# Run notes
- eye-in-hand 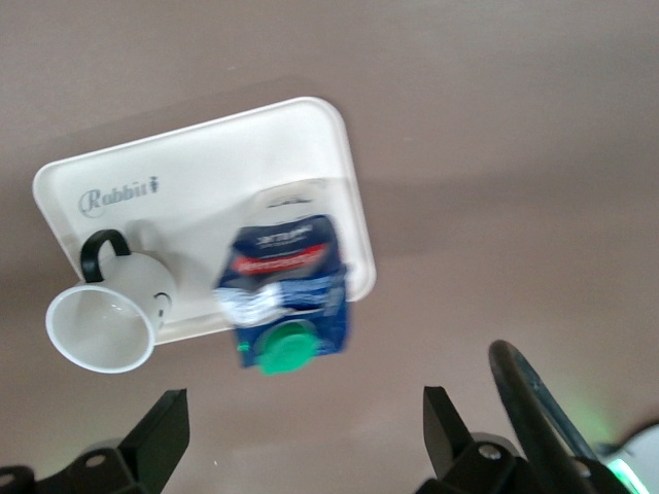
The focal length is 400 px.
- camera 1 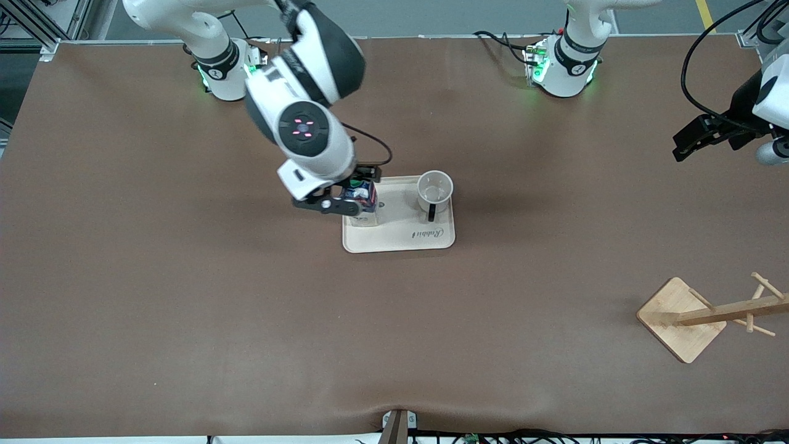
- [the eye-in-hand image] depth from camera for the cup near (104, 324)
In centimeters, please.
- about 40.7cm
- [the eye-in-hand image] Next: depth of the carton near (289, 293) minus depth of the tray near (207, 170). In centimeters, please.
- about -16.4cm
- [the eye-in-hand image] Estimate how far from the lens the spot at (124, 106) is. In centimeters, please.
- about 36.1cm
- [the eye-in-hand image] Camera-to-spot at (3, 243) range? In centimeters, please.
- about 41.1cm
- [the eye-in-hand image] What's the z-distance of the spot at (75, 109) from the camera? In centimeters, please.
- about 36.1cm
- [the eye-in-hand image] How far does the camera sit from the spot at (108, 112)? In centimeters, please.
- about 36.3cm
